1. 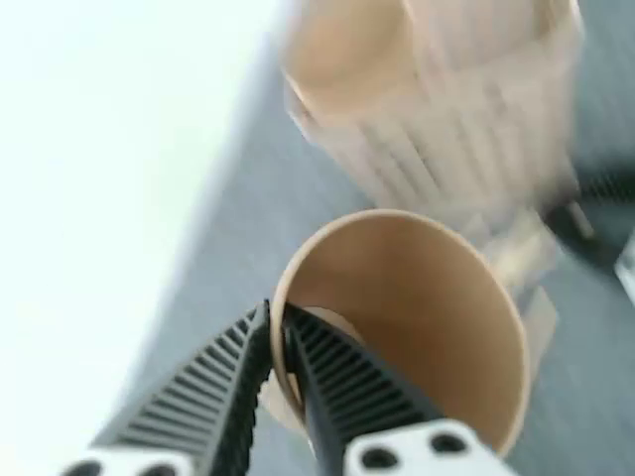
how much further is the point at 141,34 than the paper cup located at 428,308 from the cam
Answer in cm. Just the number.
24.8
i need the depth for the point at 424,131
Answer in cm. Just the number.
26.4
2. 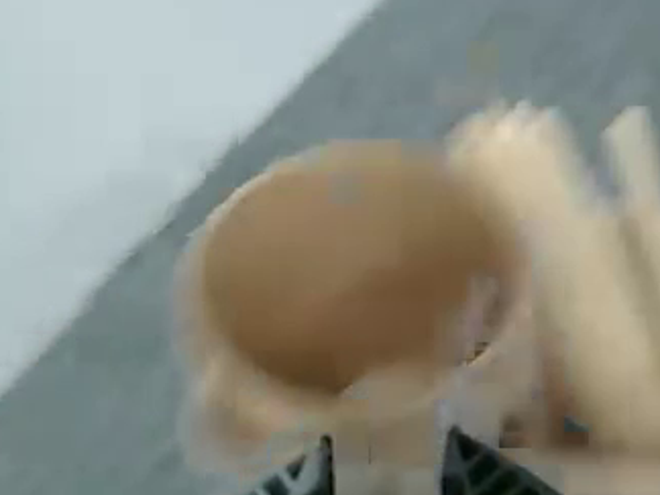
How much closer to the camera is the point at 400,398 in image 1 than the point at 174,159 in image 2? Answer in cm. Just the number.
43.8
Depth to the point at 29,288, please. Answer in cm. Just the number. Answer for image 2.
47.4
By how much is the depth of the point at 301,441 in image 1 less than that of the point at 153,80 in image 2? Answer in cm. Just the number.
13.1
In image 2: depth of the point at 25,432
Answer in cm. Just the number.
47.4
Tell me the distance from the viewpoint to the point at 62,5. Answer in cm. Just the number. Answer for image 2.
44.7
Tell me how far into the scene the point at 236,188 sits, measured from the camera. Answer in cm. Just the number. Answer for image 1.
49.3
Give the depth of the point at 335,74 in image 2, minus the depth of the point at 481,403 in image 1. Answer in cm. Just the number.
49.7
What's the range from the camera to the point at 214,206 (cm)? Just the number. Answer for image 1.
50.0
